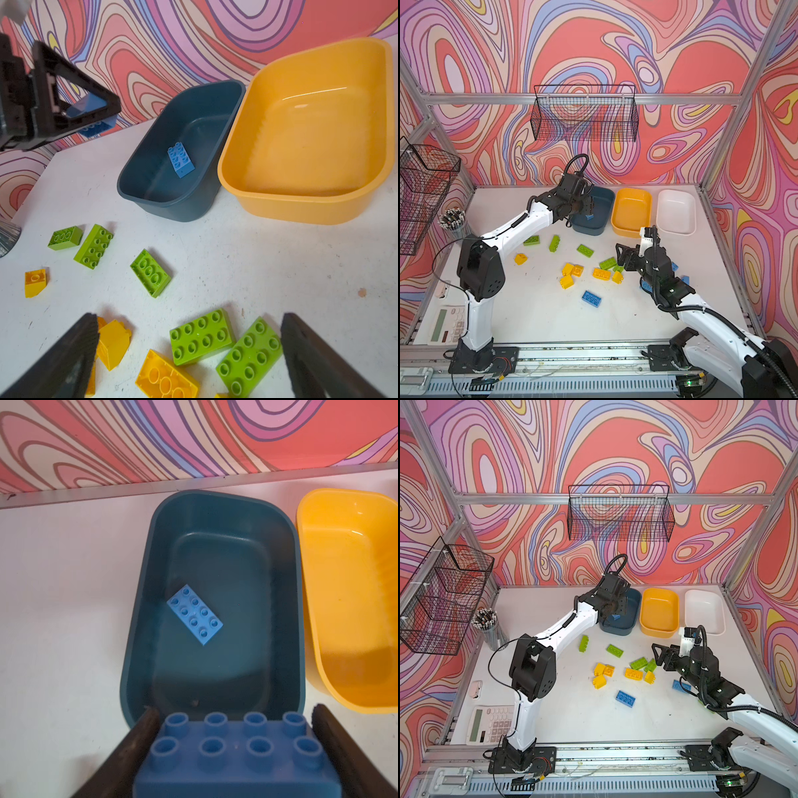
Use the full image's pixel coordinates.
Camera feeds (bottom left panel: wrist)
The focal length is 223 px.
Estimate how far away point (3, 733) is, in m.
0.22
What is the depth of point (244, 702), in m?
0.25
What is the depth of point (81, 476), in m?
0.32
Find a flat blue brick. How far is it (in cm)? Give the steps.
Position in the image: (195, 613)
Edge pixels: (176, 592), (214, 636)
Apparent size = sqrt((214 - 176)^2 + (636 - 592)^2) = 58 px
Physical size ≈ 6.4 cm
Distance = focal length * physical size / apparent size = 223 * 6.4 / 58 = 24.6 cm
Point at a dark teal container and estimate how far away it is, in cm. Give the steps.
Position in the image: (139, 621)
Edge pixels: (133, 609), (302, 605)
Apparent size = sqrt((302 - 133)^2 + (609 - 605)^2) = 169 px
Physical size ≈ 16.5 cm
Distance = focal length * physical size / apparent size = 223 * 16.5 / 169 = 21.8 cm
